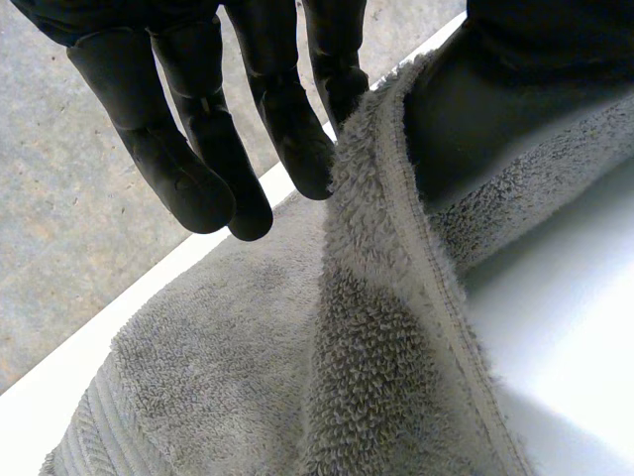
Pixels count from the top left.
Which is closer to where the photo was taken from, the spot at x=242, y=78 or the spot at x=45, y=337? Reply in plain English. The spot at x=45, y=337 sits closer.
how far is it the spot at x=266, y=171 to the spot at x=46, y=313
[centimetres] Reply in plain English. It's about 42.2 cm.
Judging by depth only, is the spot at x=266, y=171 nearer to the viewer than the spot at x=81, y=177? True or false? false
